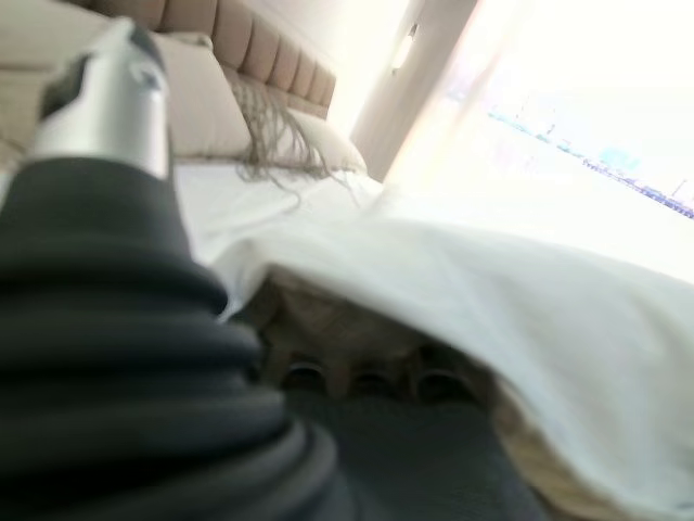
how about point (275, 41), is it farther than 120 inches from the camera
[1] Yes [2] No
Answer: 2
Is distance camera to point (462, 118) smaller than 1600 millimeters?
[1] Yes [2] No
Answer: 2
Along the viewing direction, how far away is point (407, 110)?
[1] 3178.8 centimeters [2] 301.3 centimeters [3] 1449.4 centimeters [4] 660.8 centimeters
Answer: 2
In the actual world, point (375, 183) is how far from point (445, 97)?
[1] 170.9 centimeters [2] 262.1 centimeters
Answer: 1
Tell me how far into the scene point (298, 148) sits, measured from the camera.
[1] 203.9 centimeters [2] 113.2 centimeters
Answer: 2
